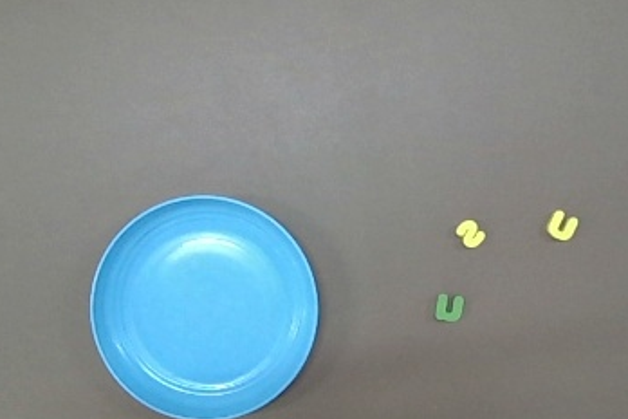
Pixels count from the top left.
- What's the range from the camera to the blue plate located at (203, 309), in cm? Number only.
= 62.6
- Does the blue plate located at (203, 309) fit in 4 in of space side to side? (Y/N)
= N
